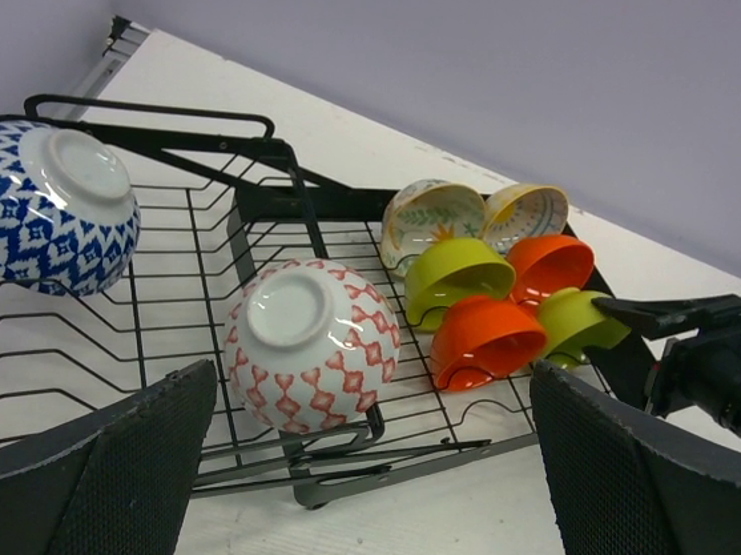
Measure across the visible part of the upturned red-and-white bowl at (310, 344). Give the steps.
True size: about 10.5 cm
Opposite edges: (228, 370), (395, 319)
Size in pixels = sqrt((395 - 228)^2 + (370 - 319)^2) = 175 px
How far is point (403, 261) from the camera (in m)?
0.546
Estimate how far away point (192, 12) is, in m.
0.636
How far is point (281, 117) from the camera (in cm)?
64.9
